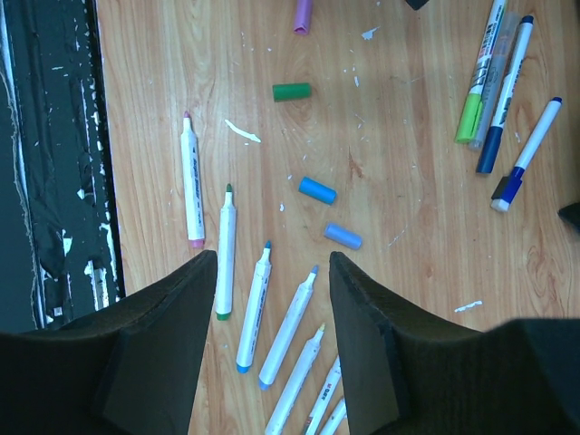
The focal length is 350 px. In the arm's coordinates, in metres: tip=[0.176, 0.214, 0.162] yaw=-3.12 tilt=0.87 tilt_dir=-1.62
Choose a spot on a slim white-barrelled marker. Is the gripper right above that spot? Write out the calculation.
Slim white-barrelled marker: pixel (260, 280)
Spot straight below the gripper: (264, 238)
Offset right in the picture ≈ -0.004 m
Offset up in the picture ≈ -0.034 m
Picture right, in the arm's axes = (cos(yaw), sin(yaw)) = (cos(-3.12), sin(-3.12)) = (-1.000, -0.022)
Picture up, in the arm's axes = (-sin(yaw), cos(yaw)) = (0.022, -1.000)
Move = offset right × picture right + offset up × picture up = -0.004 × (-1.000, -0.022) + (-0.034) × (0.022, -1.000) = (0.003, 0.034) m
New position = tip + move = (0.176, 0.214) + (0.003, 0.034) = (0.179, 0.248) m
Length of the move = √(0.003² + 0.034²) = 0.034 m
Lined up (within 0.02 m)? 0.034 ≥ 0.02, so no
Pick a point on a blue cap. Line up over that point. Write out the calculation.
Blue cap: pixel (311, 188)
Spot straight below the gripper: (264, 238)
Offset right in the picture ≈ 0.038 m
Offset up in the picture ≈ 0.042 m
Picture right, in the arm's axes = (cos(yaw), sin(yaw)) = (cos(-3.12), sin(-3.12)) = (-1.000, -0.022)
Picture up, in the arm's axes = (-sin(yaw), cos(yaw)) = (0.022, -1.000)
Move = offset right × picture right + offset up × picture up = 0.038 × (-1.000, -0.022) + 0.042 × (0.022, -1.000) = (-0.037, -0.043) m
New position = tip + move = (0.176, 0.214) + (-0.037, -0.043) = (0.139, 0.171) m
Length of the move = √((-0.037)² + (-0.043)²) = 0.057 m
Lined up before moving (within 0.02 m)? 0.057 ≥ 0.02, so no
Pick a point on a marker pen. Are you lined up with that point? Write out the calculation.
Marker pen: pixel (294, 313)
Spot straight below the gripper: (264, 238)
Offset right in the picture ≈ 0.025 m
Offset up in the picture ≈ -0.062 m
Picture right, in the arm's axes = (cos(yaw), sin(yaw)) = (cos(-3.12), sin(-3.12)) = (-1.000, -0.022)
Picture up, in the arm's axes = (-sin(yaw), cos(yaw)) = (0.022, -1.000)
Move = offset right × picture right + offset up × picture up = 0.025 × (-1.000, -0.022) + (-0.062) × (0.022, -1.000) = (-0.026, 0.061) m
New position = tip + move = (0.176, 0.214) + (-0.026, 0.061) = (0.150, 0.275) m
Length of the move = √((-0.026)² + 0.061²) = 0.066 m
Lined up (within 0.02 m)? 0.066 ≥ 0.02, so no
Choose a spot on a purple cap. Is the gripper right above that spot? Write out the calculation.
Purple cap: pixel (304, 23)
Spot straight below the gripper: (264, 238)
Offset right in the picture ≈ 0.033 m
Offset up in the picture ≈ 0.178 m
Picture right, in the arm's axes = (cos(yaw), sin(yaw)) = (cos(-3.12), sin(-3.12)) = (-1.000, -0.022)
Picture up, in the arm's axes = (-sin(yaw), cos(yaw)) = (0.022, -1.000)
Move = offset right × picture right + offset up × picture up = 0.033 × (-1.000, -0.022) + 0.178 × (0.022, -1.000) = (-0.029, -0.179) m
New position = tip + move = (0.176, 0.214) + (-0.029, -0.179) = (0.147, 0.035) m
Length of the move = √((-0.029)² + (-0.179)²) = 0.181 m
Lined up (within 0.02 m)? 0.181 ≥ 0.02, so no
